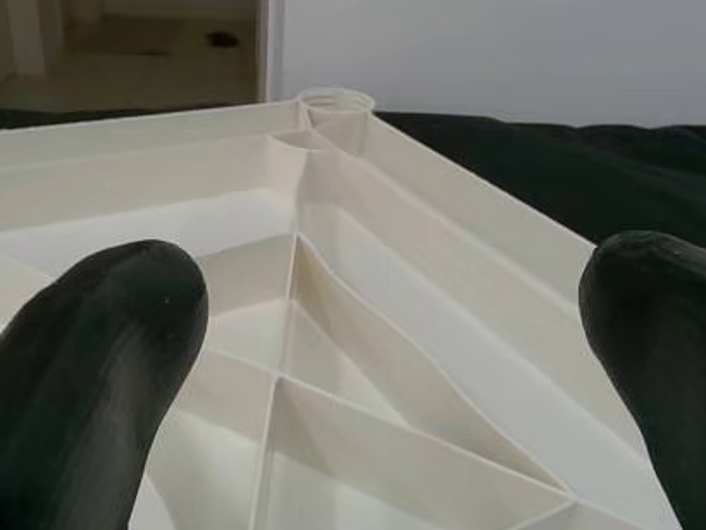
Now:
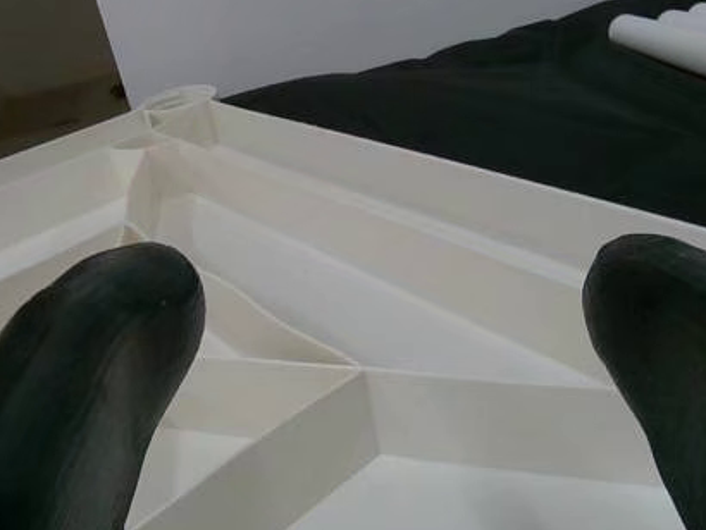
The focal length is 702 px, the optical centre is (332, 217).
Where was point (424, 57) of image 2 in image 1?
[578, 127]
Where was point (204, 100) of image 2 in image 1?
[362, 111]
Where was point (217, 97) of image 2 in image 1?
[375, 110]
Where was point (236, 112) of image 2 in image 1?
[397, 136]
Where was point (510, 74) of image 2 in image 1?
[668, 175]
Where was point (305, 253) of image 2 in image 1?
[464, 318]
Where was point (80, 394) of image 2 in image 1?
on the gripper
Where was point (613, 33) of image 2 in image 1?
out of view
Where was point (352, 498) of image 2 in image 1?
out of view
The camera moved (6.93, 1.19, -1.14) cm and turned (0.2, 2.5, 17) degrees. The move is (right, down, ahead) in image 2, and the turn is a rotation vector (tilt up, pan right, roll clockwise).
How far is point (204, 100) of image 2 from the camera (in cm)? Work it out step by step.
Same point in image 1: (362, 111)
Lens distortion: small
Without the rotation = (362, 111) rotated by (-0.2, -2.5, -17) degrees = (300, 114)
Parallax in x = 300 - 204 = 96 px
Pixels from centre = 300 - 332 = -32 px
Depth = (focal length × move right - pixels from centre × move ahead) / parallax = (702 × 6.93 - (-32) × (-1.14)) / 96 = (4864.86 - 36.48) / 96 = 4828.38 / 96 = 50.3 cm
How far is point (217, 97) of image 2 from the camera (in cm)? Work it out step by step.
Same point in image 1: (375, 110)
Lens distortion: small
Without the rotation = (375, 110) rotated by (-0.2, -2.5, -17) degrees = (312, 109)
Parallax in x = 312 - 217 = 95 px
Pixels from centre = 312 - 332 = -20 px
Depth = (focal length × move right - pixels from centre × move ahead) / parallax = (702 × 6.93 - (-20) × (-1.14)) / 95 = (4864.86 - 22.8) / 95 = 4842.06 / 95 = 51.0 cm
